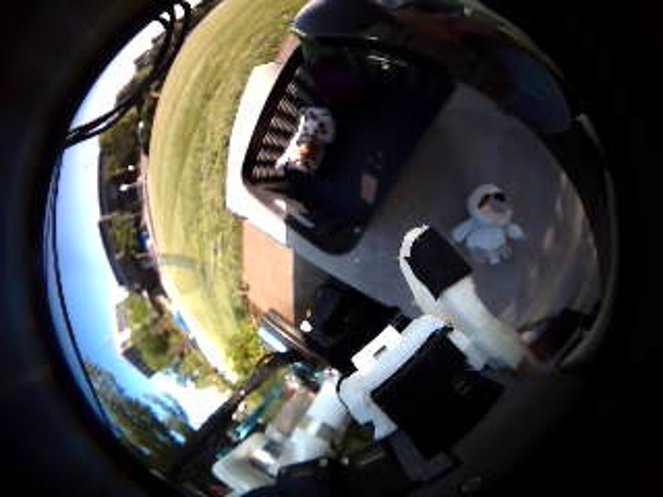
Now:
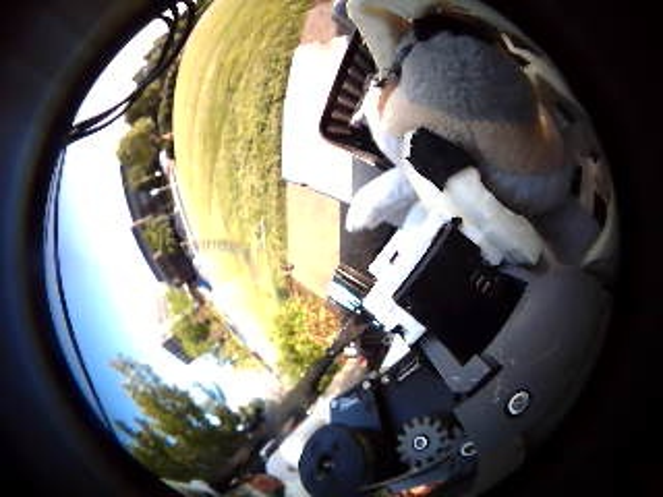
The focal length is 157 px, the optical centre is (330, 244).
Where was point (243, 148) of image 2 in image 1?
[208, 159]
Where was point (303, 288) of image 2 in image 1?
[259, 310]
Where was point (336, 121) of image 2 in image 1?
[262, 163]
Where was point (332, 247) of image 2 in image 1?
[286, 273]
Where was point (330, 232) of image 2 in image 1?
[284, 258]
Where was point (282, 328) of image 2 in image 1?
[238, 350]
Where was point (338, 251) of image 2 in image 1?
[292, 277]
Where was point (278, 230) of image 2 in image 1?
[234, 249]
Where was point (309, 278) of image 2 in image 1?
[264, 301]
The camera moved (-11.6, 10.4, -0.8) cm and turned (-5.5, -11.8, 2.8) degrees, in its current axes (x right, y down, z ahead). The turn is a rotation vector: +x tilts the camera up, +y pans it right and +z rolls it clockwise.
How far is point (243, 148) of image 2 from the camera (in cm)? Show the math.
In image 1: (208, 159)
Lens distortion: too large to triangulate
Estimated depth ≈ 160.5 cm
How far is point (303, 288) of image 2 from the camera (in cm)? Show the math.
In image 1: (259, 310)
Lens distortion: too large to triangulate
Estimated depth ≈ 219.9 cm
